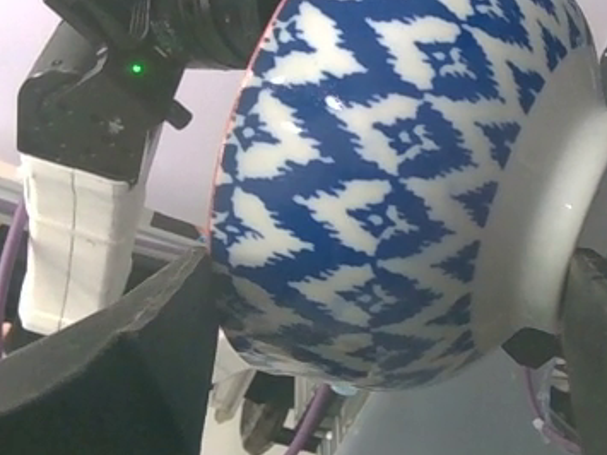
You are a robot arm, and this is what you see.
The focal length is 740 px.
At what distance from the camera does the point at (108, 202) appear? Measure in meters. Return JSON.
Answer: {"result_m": 0.393}
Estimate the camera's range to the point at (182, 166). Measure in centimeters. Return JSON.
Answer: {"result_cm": 75.2}
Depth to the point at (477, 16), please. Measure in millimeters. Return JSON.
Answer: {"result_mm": 122}
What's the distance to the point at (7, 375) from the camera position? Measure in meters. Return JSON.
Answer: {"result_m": 0.091}
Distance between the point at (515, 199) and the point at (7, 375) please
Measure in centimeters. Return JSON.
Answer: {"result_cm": 8.1}
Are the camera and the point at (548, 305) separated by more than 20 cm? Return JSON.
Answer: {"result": false}
